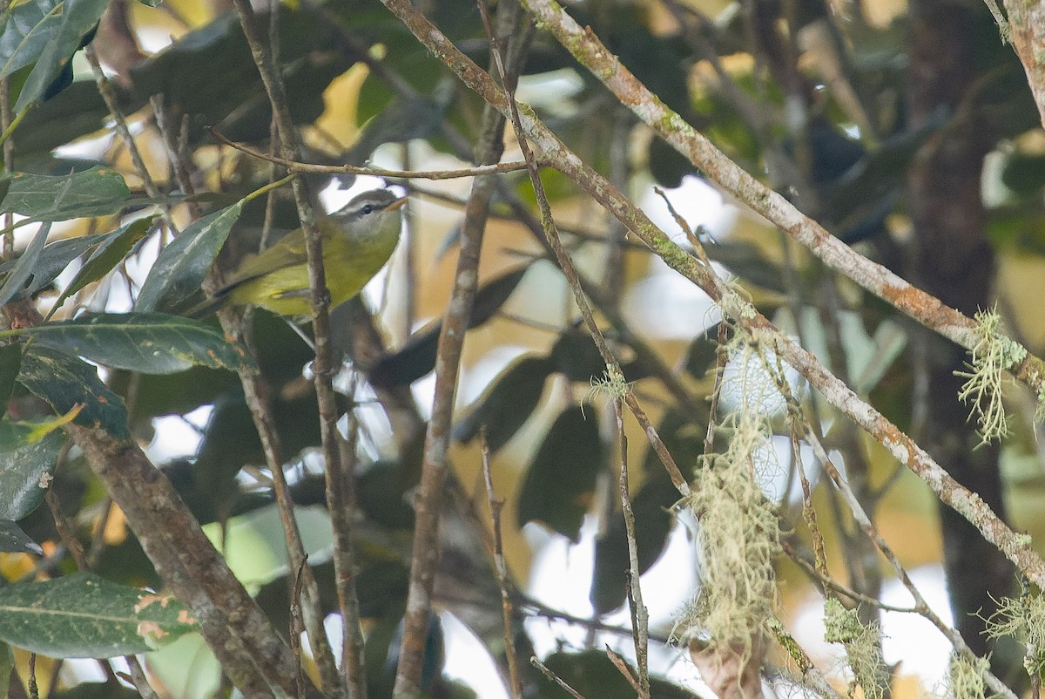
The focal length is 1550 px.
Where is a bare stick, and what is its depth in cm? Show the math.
Pixel: (375, 170)
Edge pixels: (212, 135), (519, 170)
Span in pixels = √((519 - 212)² + (170 - 135)²) = 309 px
True span ≈ 14.1 cm
Distance from the camera = focal length × true span / span in pixels = 1550 × 14.1 / 309 = 70.7 cm
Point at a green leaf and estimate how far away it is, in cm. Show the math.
Pixel: (144, 342)
Edge pixels: (19, 329), (249, 355)
Span in pixels = √((249 - 19)² + (355 - 329)²) = 231 px
True span ≈ 10.7 cm
Distance from the camera = focal length × true span / span in pixels = 1550 × 10.7 / 231 = 71.8 cm
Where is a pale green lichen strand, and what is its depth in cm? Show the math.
Pixel: (988, 376)
Edge pixels: (986, 443), (992, 311)
Span in pixels = √((992 - 986)² + (443 - 311)²) = 132 px
True span ≈ 5.9 cm
Distance from the camera = focal length × true span / span in pixels = 1550 × 5.9 / 132 = 69.3 cm
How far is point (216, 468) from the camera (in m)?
1.025
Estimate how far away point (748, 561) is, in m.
0.703
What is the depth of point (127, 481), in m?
0.816
